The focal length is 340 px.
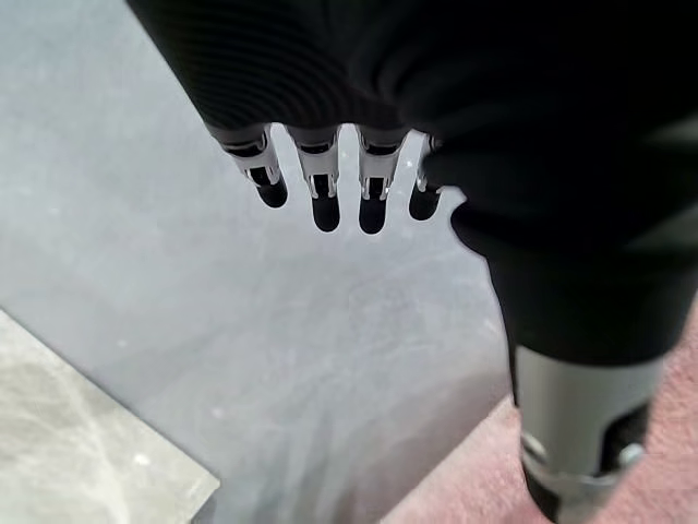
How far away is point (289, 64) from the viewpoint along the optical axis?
70 mm

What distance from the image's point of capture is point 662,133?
0.046m

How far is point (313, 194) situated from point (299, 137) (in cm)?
5.3

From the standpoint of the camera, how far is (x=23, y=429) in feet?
0.536

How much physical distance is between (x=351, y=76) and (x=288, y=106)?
21mm

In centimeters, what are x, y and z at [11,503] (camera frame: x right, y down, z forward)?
(-13.6, 8.7, 13.1)

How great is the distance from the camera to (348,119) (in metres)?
0.088

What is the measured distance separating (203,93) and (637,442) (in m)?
0.140

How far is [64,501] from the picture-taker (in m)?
0.139

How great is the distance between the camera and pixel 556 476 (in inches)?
3.19

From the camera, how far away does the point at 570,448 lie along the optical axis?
0.250 feet

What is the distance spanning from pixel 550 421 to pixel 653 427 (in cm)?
19.4

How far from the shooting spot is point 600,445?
2.92 inches

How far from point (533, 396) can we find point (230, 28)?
9.7 centimetres

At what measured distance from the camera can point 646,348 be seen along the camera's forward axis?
0.063 m

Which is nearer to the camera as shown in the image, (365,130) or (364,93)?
(364,93)

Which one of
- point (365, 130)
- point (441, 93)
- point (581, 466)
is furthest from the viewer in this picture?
point (365, 130)

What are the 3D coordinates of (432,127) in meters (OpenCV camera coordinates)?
(0.014, -0.028, 0.062)

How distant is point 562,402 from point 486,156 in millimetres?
52

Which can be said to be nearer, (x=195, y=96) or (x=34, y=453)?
(x=195, y=96)

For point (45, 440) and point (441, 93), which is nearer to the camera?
point (441, 93)

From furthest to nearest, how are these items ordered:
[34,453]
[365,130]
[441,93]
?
[34,453], [365,130], [441,93]

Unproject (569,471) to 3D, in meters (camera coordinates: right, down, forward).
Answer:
(0.049, 0.044, 0.079)
